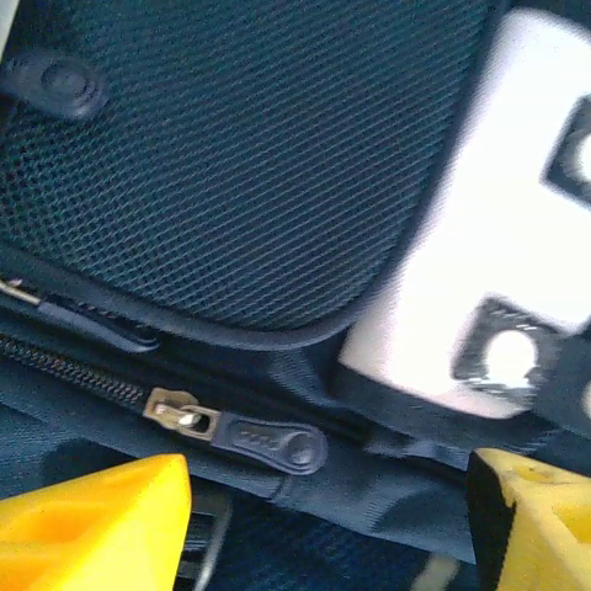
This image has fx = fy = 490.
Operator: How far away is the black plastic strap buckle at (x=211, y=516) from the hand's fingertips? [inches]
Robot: 2.3
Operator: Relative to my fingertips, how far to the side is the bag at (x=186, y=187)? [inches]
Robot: left: 1.2
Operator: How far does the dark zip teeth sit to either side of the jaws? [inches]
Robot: left: 2.4
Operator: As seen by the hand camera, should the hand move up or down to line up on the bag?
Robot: up
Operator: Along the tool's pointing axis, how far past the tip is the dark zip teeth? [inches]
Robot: 1.2
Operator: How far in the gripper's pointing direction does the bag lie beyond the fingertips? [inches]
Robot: 1.5
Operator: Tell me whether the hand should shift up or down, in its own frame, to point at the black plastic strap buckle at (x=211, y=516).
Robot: down
